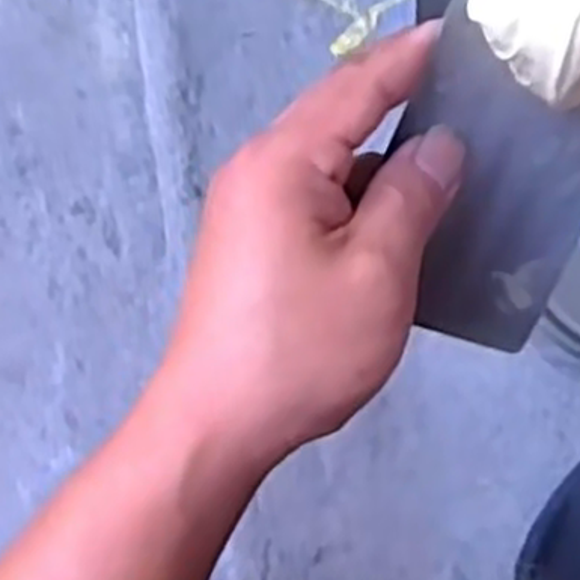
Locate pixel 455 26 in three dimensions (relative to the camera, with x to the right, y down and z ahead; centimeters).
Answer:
(4.7, -7.5, 30.9)

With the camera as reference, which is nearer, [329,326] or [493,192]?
[329,326]

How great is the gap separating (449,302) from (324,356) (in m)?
0.080

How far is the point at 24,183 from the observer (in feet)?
2.490

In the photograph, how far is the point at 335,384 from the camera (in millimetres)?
288

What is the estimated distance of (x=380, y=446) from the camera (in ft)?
2.461

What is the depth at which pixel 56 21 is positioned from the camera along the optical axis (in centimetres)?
76.4

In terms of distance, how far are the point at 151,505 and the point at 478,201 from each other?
138mm

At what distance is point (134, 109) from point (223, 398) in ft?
1.658

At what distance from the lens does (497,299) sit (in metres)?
0.354

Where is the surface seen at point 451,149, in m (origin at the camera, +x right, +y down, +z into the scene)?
(0.048, -0.042, 0.324)

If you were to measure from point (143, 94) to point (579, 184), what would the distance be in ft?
1.534

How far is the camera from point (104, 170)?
0.757 metres

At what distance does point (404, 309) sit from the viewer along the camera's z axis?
0.292 metres

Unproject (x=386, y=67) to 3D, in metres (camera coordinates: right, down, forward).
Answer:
(0.027, -0.063, 0.307)

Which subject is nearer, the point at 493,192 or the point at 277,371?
the point at 277,371

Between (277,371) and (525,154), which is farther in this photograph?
(525,154)

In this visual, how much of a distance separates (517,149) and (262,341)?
10.6cm

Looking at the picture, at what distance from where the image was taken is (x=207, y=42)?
2.449ft

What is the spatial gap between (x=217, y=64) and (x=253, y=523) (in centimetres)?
31.6

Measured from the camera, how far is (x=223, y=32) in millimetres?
749
